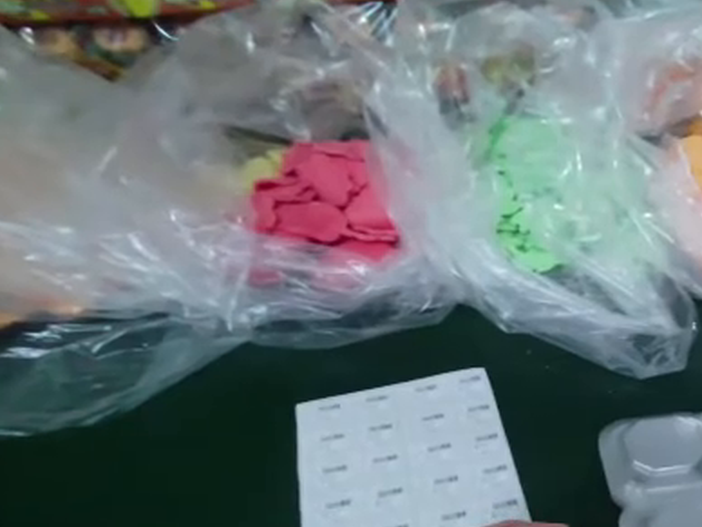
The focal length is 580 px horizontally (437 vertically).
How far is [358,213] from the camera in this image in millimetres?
723

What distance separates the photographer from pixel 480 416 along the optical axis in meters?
0.484

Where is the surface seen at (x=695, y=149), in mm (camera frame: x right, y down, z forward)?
(394, -207, 694)

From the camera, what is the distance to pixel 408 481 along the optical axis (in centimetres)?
45.1

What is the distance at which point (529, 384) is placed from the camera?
0.513 m

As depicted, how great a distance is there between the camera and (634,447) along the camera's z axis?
356mm

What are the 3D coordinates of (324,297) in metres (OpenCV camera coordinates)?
(-0.024, 0.038, 0.590)

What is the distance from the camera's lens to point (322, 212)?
29.09 inches

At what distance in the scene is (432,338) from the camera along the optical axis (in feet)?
1.967

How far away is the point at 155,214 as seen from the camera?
672mm

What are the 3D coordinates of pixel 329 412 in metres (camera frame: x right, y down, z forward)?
(-0.028, 0.165, 0.545)

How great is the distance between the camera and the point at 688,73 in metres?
0.538

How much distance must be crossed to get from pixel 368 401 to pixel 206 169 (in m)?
0.358
